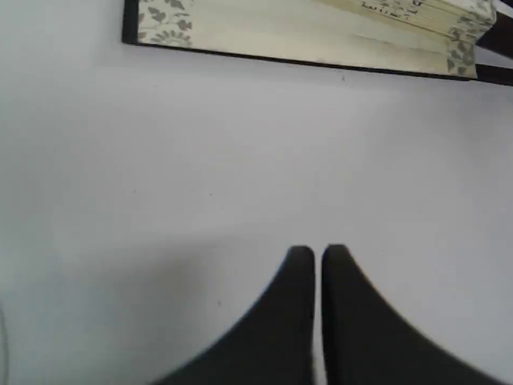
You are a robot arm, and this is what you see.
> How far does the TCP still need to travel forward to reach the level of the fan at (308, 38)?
15.6cm
